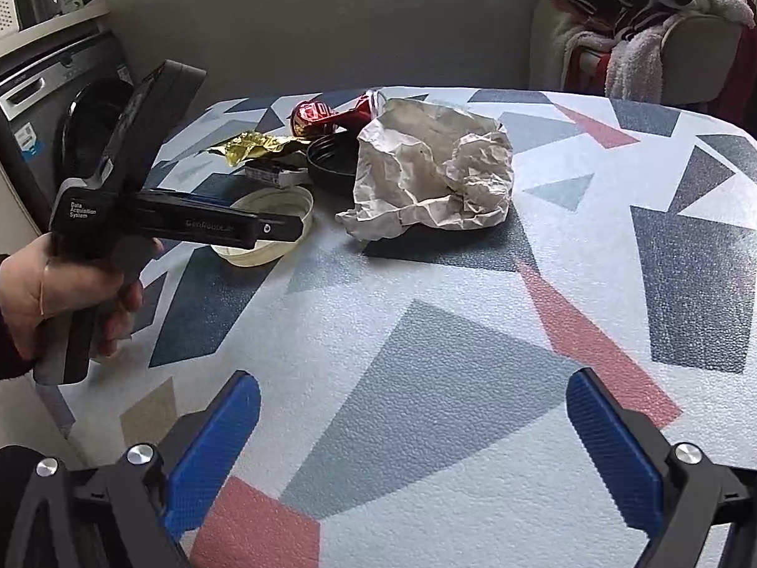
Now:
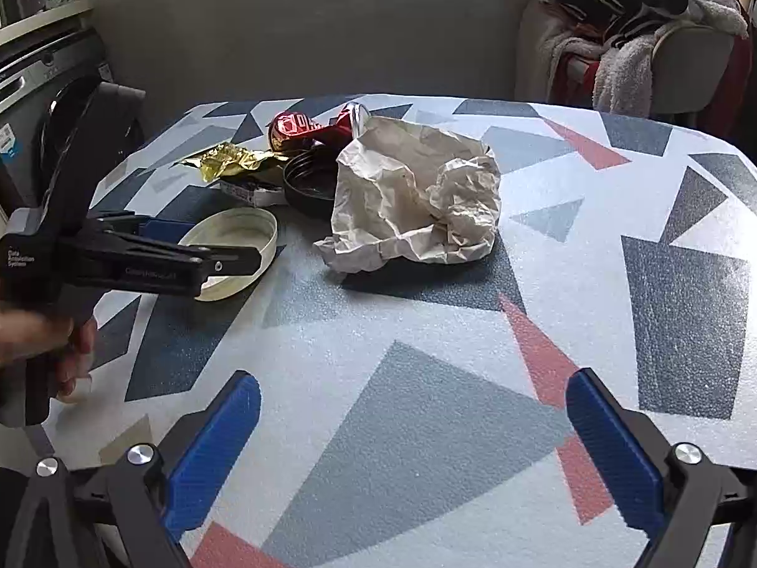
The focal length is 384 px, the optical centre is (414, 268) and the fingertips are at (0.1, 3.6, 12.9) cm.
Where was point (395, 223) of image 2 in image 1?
[414, 193]
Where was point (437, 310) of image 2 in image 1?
[454, 272]
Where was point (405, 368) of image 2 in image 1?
[424, 324]
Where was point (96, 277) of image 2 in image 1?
[157, 227]
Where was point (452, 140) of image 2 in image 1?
[466, 118]
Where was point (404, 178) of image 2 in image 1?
[421, 152]
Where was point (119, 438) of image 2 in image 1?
[143, 401]
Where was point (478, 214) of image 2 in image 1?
[492, 184]
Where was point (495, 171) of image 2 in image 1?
[507, 146]
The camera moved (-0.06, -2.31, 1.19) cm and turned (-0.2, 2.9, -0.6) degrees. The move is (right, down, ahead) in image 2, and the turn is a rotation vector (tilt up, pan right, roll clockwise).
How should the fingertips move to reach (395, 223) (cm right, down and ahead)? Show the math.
In image 1: (414, 193)
Lens distortion: small
Without the rotation = (414, 193) rotated by (0.2, -2.9, 0.6) degrees = (395, 191)
Disparity in y = 191 - 223 = -32 px
Pixels from centre = 191 - 268 = -77 px
Depth = (focal length * move down - pixels from centre * move ahead) / disparity = (384 * (-2.31) - (-77) * 1.19) / (-32) = (-887.04 - (-91.63)) / (-32) = -795.41 / (-32) = 24.9 cm
Right of the camera = (x - centre x) * depth / focal length = (395 - 414) * 24.9 / 384 = -1.2 cm
Down from the camera = (y - centre y) * depth / focal length = (223 - 268) * 24.9 / 384 = -2.9 cm
From the fingertips = (right, down, depth) - fingertips = (-1.2, -2.9, 24.9) - (0.1, 3.6, 12.9) = (-1.3, -6.5, 12.0) cm
Between the fingers? no
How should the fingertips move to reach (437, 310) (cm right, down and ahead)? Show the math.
In image 1: (454, 272)
Lens distortion: small
Without the rotation = (454, 272) rotated by (0.2, -2.9, 0.6) degrees = (434, 271)
Disparity in y = 271 - 310 = -39 px
Pixels from centre = 271 - 268 = 3 px
Depth = (focal length * move down - pixels from centre * move ahead) / disparity = (384 * (-2.31) - 3 * 1.19) / (-39) = (-887.04 - 3.57) / (-39) = -890.61 / (-39) = 22.8 cm
Right of the camera = (x - centre x) * depth / focal length = (437 - 414) * 22.8 / 384 = 1.4 cm
Down from the camera = (y - centre y) * depth / focal length = (310 - 268) * 22.8 / 384 = 2.5 cm
From the fingertips = (right, down, depth) - fingertips = (1.4, 2.5, 22.8) - (0.1, 3.6, 12.9) = (1.3, -1.1, 9.9) cm
Between the fingers? no
